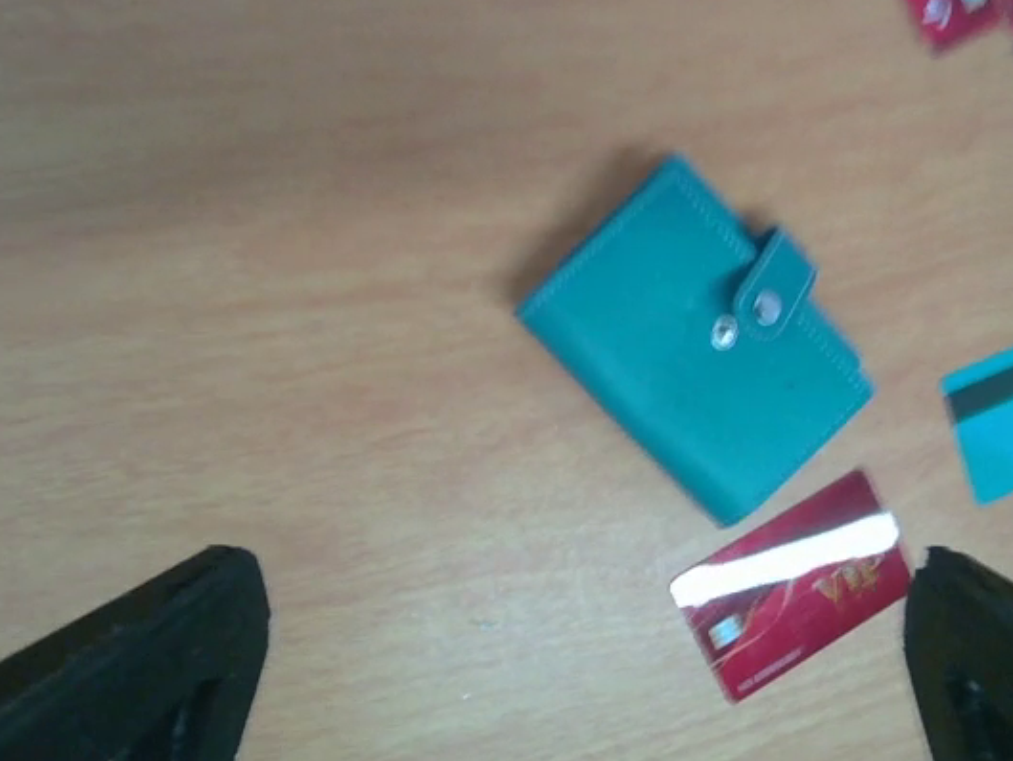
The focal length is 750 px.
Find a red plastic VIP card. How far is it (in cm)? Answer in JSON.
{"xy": [812, 572], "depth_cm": 27.8}
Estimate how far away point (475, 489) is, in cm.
25.6
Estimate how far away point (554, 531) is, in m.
0.261
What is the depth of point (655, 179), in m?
0.244
